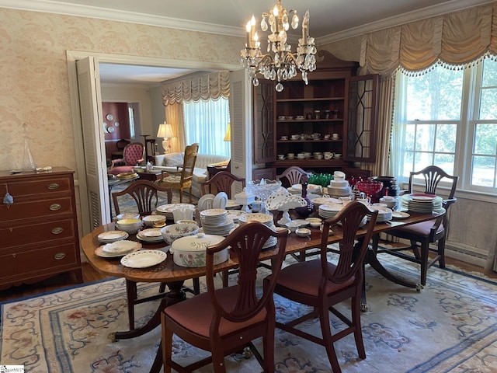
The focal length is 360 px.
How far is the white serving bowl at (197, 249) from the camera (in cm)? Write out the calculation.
Edge pixels: (172, 256), (228, 248)
Physical size ≈ 27.5 cm
Apparent size = √((228 - 172)² + (256 - 248)²) = 57 px
Distance from the camera = focal length · physical size / apparent size = 360 · 27.5 / 57 = 173.7 cm
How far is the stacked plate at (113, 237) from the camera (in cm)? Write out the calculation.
Edge pixels: (97, 239), (127, 233)
Physical size ≈ 18.1 cm
Apparent size = √((127 - 97)² + (239 - 233)²) = 31 px
Distance from the camera = focal length · physical size / apparent size = 360 · 18.1 / 31 = 210.2 cm
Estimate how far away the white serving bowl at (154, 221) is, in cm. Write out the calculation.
Edge pixels: (142, 222), (166, 218)
Physical size ≈ 15.6 cm
Apparent size = √((166 - 142)² + (222 - 218)²) = 24 px
Distance from the camera = focal length · physical size / apparent size = 360 · 15.6 / 24 = 234.0 cm
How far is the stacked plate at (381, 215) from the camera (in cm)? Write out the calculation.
Edge pixels: (367, 208), (392, 212)
Physical size ≈ 17.3 cm
Apparent size = √((392 - 367)² + (212 - 208)²) = 25 px
Distance from the camera = focal length · physical size / apparent size = 360 · 17.3 / 25 = 249.1 cm
